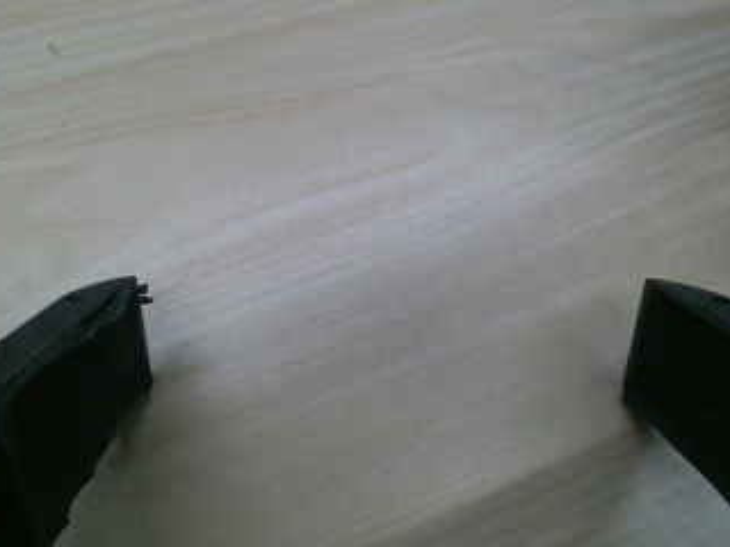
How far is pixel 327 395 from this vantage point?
3.95 inches

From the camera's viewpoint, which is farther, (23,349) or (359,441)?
(359,441)

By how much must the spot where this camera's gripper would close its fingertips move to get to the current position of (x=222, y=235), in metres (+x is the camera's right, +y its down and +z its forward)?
(-0.038, -0.016, 0.000)

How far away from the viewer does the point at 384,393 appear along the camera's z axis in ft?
0.331

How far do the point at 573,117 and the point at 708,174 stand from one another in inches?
1.40

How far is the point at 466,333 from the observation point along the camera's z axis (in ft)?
0.351

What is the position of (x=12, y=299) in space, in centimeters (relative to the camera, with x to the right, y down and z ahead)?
(-7.8, 0.6, 10.5)

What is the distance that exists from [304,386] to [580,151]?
0.298ft

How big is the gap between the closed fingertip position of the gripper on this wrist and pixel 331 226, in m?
0.023

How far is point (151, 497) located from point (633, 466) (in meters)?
0.092

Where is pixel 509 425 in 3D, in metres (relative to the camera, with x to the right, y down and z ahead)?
(0.029, 0.030, 0.100)

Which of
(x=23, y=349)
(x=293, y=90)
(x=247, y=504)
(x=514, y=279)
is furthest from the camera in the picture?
(x=293, y=90)

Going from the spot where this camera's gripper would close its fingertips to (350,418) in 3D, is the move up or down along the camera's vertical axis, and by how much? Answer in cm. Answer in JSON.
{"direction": "down", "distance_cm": 2.1}

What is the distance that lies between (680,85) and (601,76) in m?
0.022

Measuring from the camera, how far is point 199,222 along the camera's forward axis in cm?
11.6

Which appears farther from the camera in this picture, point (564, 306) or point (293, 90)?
point (293, 90)

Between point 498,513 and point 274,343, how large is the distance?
0.054m

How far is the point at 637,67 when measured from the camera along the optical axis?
0.142 meters

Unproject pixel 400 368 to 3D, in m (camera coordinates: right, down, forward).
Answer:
(0.007, 0.020, 0.103)

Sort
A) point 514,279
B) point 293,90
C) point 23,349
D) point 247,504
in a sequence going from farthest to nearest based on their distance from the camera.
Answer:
point 293,90 > point 514,279 > point 247,504 > point 23,349

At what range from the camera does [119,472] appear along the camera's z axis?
0.092 m

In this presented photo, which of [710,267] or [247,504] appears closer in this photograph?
[247,504]

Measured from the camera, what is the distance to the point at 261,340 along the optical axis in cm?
10.4

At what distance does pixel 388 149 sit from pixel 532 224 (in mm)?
40

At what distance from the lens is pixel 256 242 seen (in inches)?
4.49

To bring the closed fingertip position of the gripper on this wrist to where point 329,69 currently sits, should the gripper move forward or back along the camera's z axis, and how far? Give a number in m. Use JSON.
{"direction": "forward", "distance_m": 0.024}

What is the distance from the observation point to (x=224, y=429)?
9.7 centimetres
